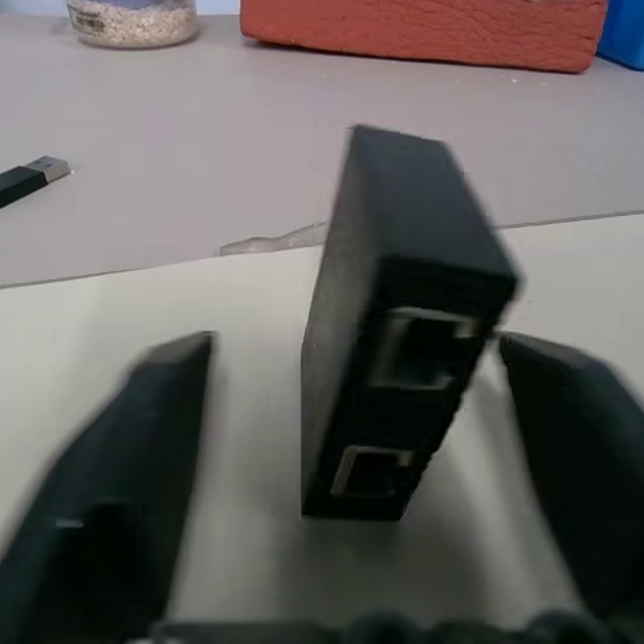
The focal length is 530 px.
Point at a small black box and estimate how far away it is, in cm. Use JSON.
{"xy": [416, 281], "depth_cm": 6.2}
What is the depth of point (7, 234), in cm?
16.6
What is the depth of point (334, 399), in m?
0.074
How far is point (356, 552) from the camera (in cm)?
8.6
